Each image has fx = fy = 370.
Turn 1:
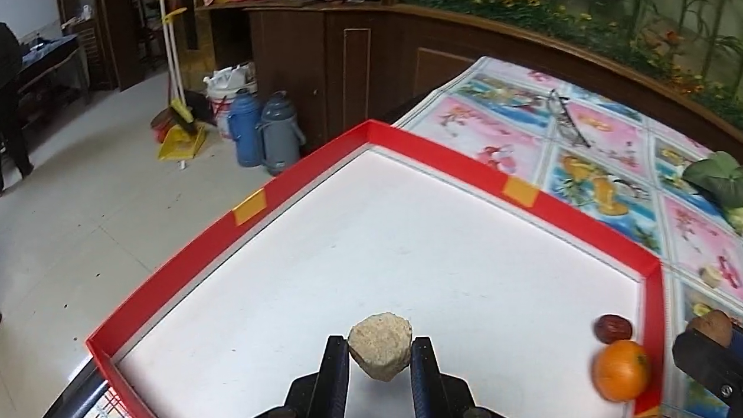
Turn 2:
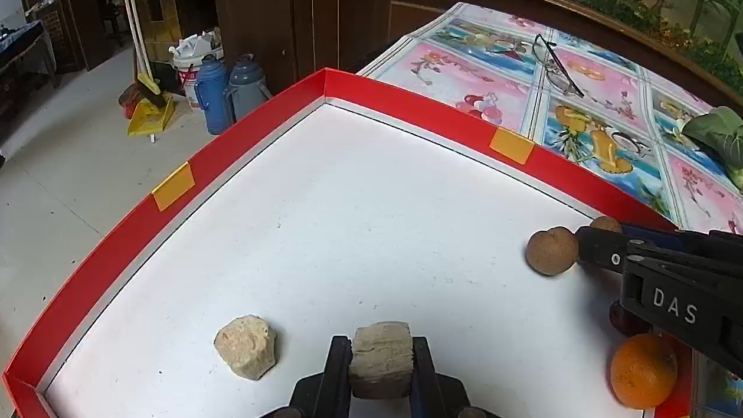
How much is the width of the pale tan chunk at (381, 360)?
about 1.7 centimetres

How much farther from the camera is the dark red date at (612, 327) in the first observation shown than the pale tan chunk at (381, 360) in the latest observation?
7.6 centimetres

